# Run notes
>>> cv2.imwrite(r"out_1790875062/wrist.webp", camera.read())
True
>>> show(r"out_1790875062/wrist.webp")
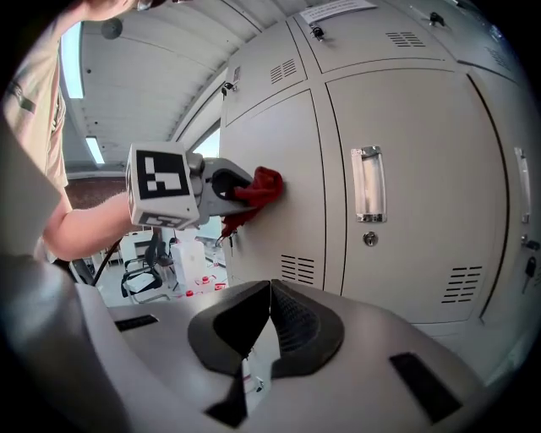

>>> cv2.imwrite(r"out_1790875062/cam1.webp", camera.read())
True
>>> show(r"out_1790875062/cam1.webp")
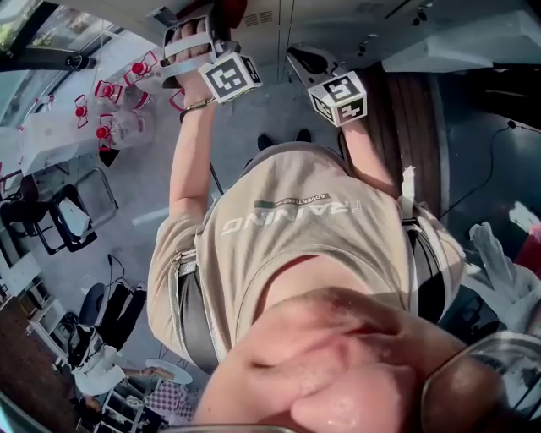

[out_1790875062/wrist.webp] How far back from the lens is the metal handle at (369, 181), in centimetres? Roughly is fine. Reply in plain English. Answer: I'd say 15 centimeters.
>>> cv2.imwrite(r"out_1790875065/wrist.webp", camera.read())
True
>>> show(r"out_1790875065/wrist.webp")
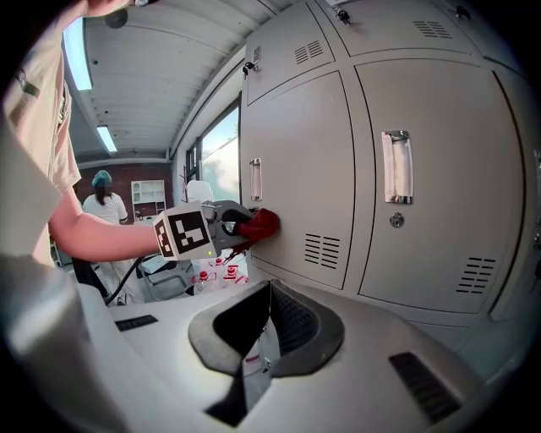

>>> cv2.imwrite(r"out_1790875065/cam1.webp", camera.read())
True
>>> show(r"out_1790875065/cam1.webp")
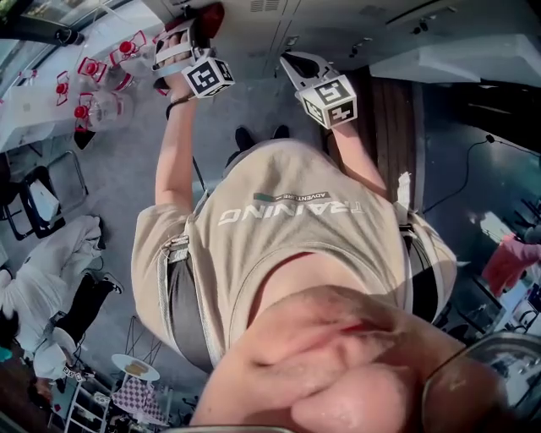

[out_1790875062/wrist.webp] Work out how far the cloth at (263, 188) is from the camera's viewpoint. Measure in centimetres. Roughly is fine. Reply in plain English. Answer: The camera is 20 centimeters from the cloth at (263, 188).
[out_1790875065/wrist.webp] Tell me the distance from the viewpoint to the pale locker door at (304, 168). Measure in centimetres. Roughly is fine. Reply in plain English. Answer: It's about 23 centimeters away.
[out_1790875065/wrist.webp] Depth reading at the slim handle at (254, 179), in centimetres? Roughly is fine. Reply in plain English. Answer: Looks like 32 centimeters.
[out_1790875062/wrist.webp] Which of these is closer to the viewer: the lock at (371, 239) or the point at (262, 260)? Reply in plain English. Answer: The lock at (371, 239) is closer.
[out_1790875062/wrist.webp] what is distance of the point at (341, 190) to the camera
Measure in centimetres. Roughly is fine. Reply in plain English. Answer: It's about 17 centimeters away.
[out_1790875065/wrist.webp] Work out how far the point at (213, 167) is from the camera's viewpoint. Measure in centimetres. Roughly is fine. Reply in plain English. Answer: I'd say 223 centimeters.
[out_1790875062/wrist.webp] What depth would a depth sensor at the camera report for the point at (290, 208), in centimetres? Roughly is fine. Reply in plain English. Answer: Close to 23 centimeters.
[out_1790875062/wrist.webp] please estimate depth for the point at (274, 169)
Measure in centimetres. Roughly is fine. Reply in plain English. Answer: The depth is 24 centimeters.
